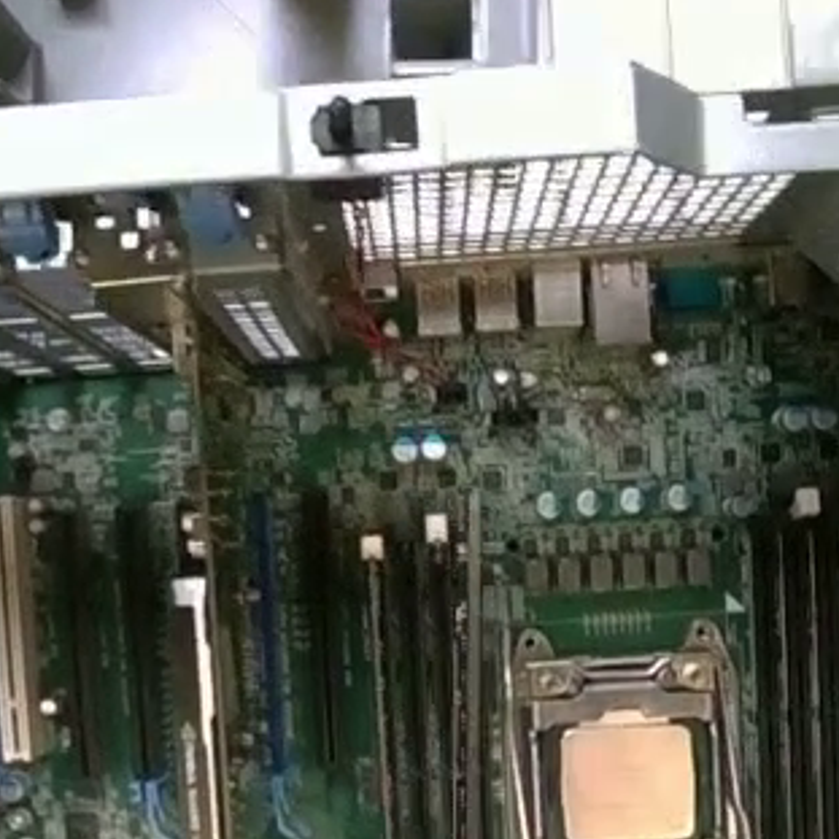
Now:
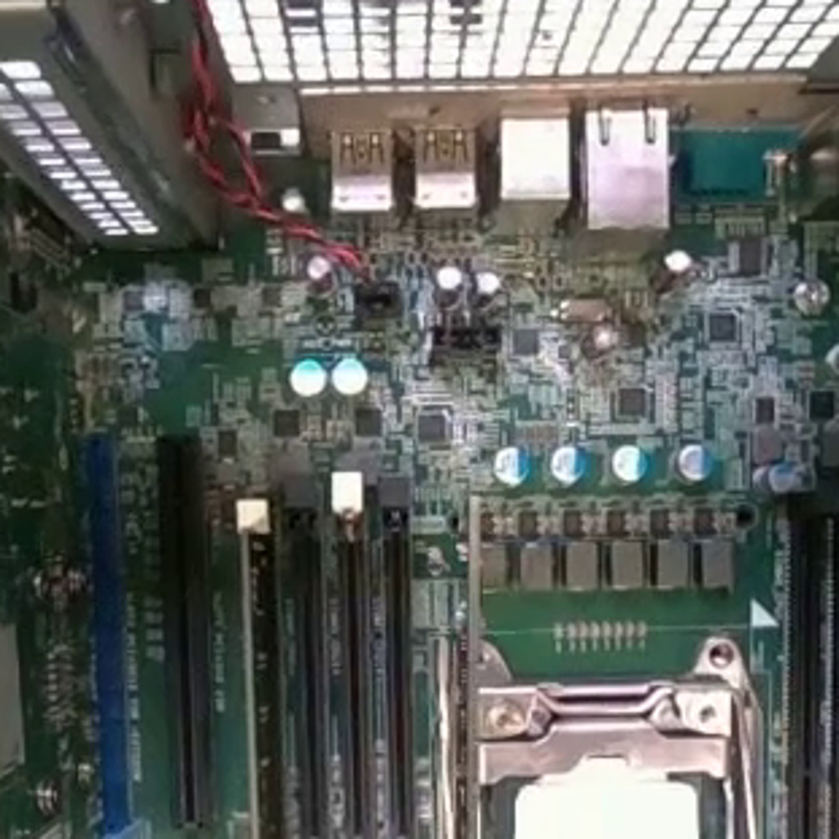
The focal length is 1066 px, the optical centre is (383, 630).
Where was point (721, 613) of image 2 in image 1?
[703, 603]
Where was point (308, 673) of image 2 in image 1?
[411, 655]
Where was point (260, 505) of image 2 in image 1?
[377, 539]
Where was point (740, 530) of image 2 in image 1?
[715, 543]
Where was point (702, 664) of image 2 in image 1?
[691, 640]
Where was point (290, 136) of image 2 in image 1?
[390, 291]
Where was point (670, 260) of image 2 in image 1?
[655, 357]
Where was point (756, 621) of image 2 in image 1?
[729, 608]
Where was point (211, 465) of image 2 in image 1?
[337, 511]
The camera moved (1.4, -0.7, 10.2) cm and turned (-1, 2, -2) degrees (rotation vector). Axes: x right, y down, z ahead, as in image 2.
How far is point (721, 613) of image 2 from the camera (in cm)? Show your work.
Match in image 1: (703, 603)
Lens distortion: small
With the camera's turn undone = (703, 603) rotated by (1, -2, 2) degrees = (664, 595)
Disparity in x = 664 - 721 = -57 px
Pixels from centre = 664 - 383 = 281 px
Depth = (focal length * move right - pixels from centre * move ahead) / disparity = (1066 * 1.4 - 281 * 10.2) / (-57) = (1492.4 - 2866.2) / (-57) = -1373.8 / (-57) = 24.1 cm
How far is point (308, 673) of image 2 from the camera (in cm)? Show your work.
Match in image 1: (411, 655)
Lens distortion: small
With the camera's turn undone = (411, 655) rotated by (1, -2, 2) degrees = (373, 637)
Disparity in x = 373 - 308 = 65 px
Pixels from centre = 373 - 383 = -10 px
Depth = (focal length * move right - pixels from centre * move ahead) / disparity = (1066 * 1.4 - (-10) * 10.2) / 65 = (1492.4 - (-102)) / 65 = 1594.4 / 65 = 24.5 cm
